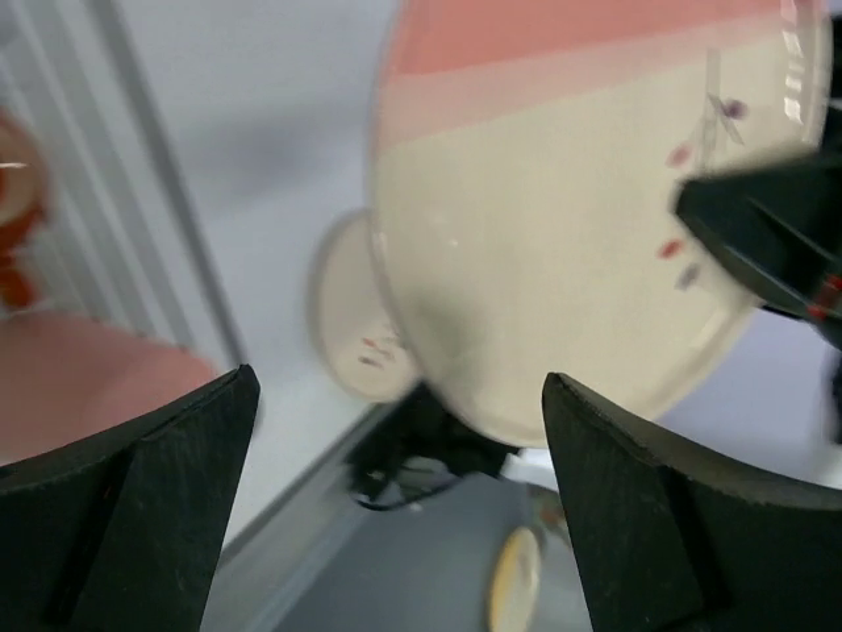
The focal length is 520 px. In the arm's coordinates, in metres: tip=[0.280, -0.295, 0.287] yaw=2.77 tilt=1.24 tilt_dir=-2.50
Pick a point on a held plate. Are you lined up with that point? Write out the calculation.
Held plate: pixel (566, 252)
Where the gripper would land if lowered vertically: (164, 366)
Error right in the picture ≈ 0.050 m
Error up in the picture ≈ 0.043 m
Picture right, in the arm's axes = (cos(yaw), sin(yaw)) = (cos(2.77), sin(2.77)) = (-0.932, 0.363)
Picture up, in the arm's axes = (-sin(yaw), cos(yaw)) = (-0.363, -0.932)
Move = error right × picture right + error up × picture up = 0.050 × (-0.932, 0.363) + 0.043 × (-0.363, -0.932) = (-0.062, -0.022) m
Goal = tip + move = (0.280, -0.295) + (-0.062, -0.022) = (0.218, -0.317) m
Length of the move = √((-0.062)² + (-0.022)²) = 0.066 m
Lined up (within 0.02 m)? 0.066 ≥ 0.02, so no
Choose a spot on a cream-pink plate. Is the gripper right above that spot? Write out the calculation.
Cream-pink plate: pixel (345, 310)
Where the gripper would land if lowered vertically: (164, 366)
Error right in the picture ≈ 0.283 m
Error up in the picture ≈ 0.047 m
Picture right, in the arm's axes = (cos(yaw), sin(yaw)) = (cos(2.77), sin(2.77)) = (-0.932, 0.363)
Picture up, in the arm's axes = (-sin(yaw), cos(yaw)) = (-0.363, -0.932)
Move = error right × picture right + error up × picture up = 0.283 × (-0.932, 0.363) + 0.047 × (-0.363, -0.932) = (-0.281, 0.059) m
Goal = tip + move = (0.280, -0.295) + (-0.281, 0.059) = (-0.001, -0.236) m
Length of the move = √((-0.281)² + 0.059²) = 0.287 m
Lined up (within 0.02 m)? 0.287 ≥ 0.02, so no
